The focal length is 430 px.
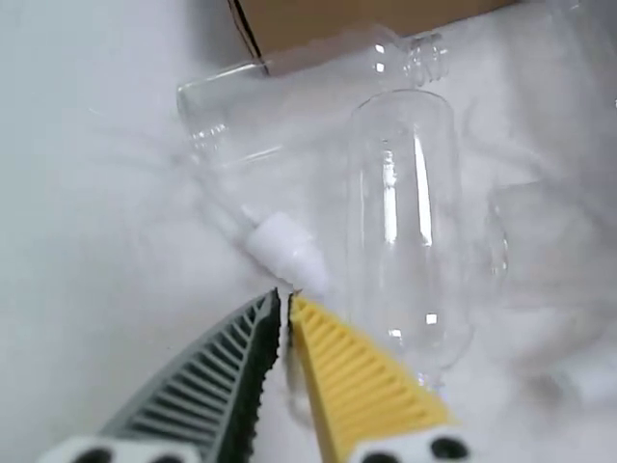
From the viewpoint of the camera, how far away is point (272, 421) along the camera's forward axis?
0.540ft

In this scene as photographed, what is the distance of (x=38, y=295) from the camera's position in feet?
0.694

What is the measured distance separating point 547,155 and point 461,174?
34 mm

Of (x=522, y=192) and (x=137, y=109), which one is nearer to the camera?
(x=522, y=192)

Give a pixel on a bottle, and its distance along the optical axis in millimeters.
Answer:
(409, 222), 182 millimeters

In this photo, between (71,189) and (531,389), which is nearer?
(531,389)

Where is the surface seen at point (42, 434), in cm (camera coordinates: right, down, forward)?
(-11.2, 8.4, 18.4)

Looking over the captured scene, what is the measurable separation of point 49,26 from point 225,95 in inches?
6.25

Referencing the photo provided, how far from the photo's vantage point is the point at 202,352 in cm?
10.3

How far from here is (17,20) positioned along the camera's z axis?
30.6 cm

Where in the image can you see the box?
(337,14)

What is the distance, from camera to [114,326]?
0.641 feet

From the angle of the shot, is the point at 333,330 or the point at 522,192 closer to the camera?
the point at 333,330

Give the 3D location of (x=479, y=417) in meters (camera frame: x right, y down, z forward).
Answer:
(0.059, 0.062, 0.150)

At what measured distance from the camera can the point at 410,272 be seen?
6.86 inches

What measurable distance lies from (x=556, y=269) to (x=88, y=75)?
27.1 cm

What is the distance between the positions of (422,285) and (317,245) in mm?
47

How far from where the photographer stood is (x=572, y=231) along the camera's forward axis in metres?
0.166

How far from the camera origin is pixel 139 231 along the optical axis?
0.213m
